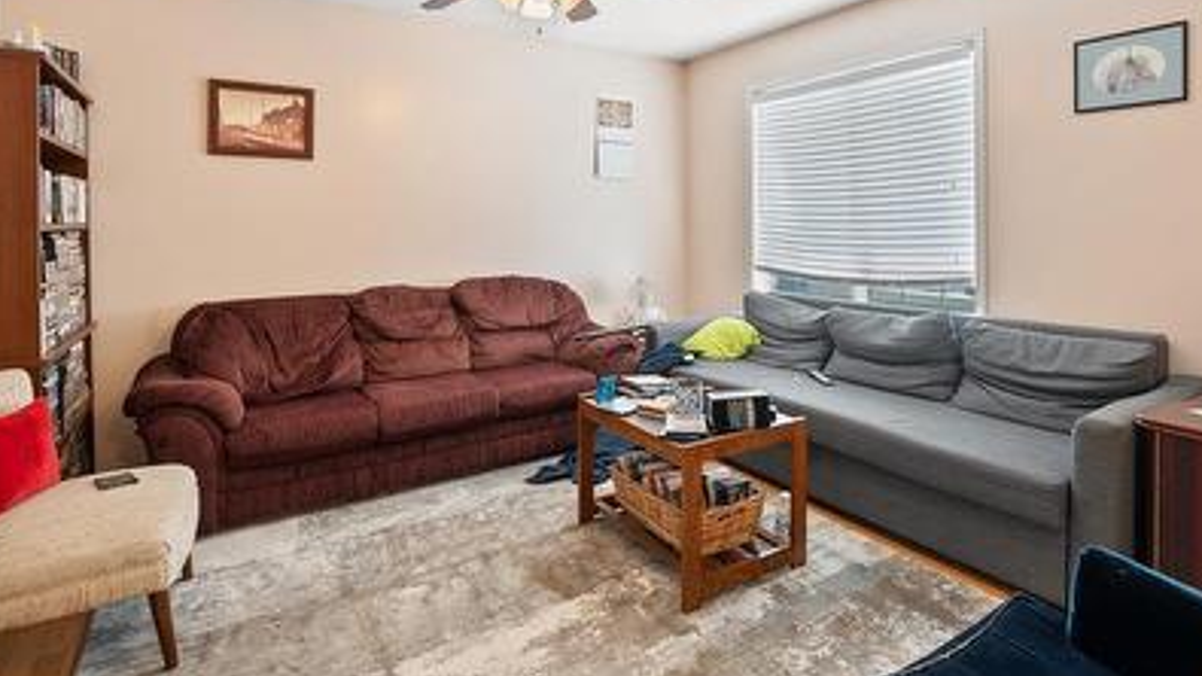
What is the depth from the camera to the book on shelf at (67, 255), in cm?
281.8
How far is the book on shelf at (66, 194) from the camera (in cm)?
280.5
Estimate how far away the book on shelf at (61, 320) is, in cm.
276.0
